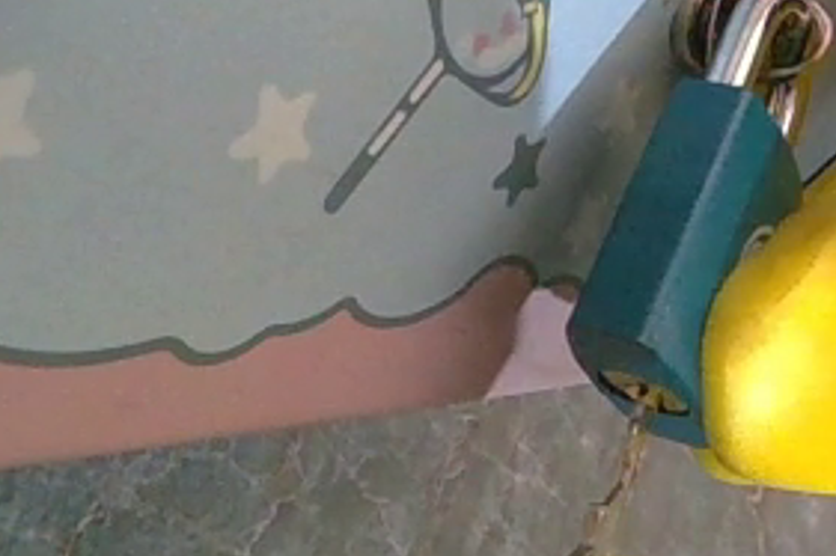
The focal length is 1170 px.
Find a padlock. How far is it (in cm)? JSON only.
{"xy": [712, 185], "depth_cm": 9.4}
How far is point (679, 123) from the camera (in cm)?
9.8
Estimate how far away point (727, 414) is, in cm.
9.4
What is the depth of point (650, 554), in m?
0.28
